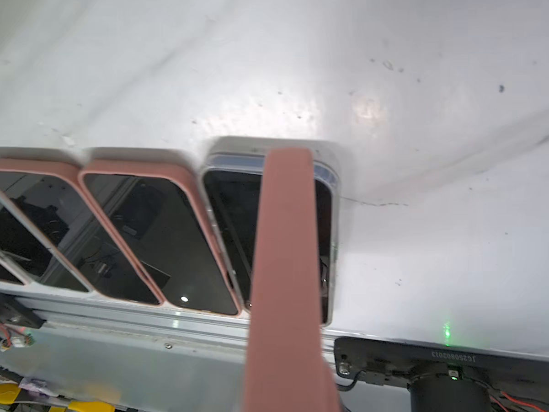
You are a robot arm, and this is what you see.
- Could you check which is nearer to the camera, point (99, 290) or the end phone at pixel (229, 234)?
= end phone at pixel (229, 234)
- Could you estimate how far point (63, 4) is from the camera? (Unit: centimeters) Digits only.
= 13.2
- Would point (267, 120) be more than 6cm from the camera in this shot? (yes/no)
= yes
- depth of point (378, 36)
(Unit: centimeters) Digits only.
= 11.0
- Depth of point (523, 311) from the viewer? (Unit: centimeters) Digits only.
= 18.4
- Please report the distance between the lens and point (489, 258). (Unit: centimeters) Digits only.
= 16.3
